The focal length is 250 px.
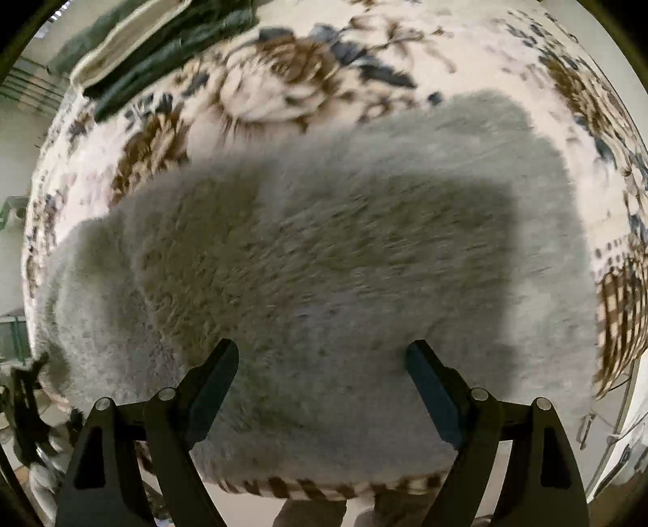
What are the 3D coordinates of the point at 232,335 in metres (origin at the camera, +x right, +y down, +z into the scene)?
(-0.055, 0.036, 0.147)

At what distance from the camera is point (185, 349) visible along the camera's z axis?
14.9 cm

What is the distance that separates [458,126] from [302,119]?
4.46 inches

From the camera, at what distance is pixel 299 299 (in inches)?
5.66

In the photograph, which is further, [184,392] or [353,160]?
[353,160]

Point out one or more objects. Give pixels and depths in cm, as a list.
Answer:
- blanket (283,81): 16.0 cm
- fluffy grey pants (324,251): 14.3 cm

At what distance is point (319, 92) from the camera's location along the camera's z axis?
0.510 ft

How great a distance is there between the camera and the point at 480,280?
130mm

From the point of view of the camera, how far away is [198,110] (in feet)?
0.556

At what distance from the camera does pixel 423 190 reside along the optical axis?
137mm

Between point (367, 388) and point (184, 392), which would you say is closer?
point (184, 392)

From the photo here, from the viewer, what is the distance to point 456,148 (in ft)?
0.447

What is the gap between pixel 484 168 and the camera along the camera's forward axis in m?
0.132

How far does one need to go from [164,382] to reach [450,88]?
12.65 inches

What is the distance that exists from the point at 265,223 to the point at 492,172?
15.6 cm

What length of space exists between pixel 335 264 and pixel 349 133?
3.55 inches

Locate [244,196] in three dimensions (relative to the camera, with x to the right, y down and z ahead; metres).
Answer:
(-0.050, -0.053, 0.155)
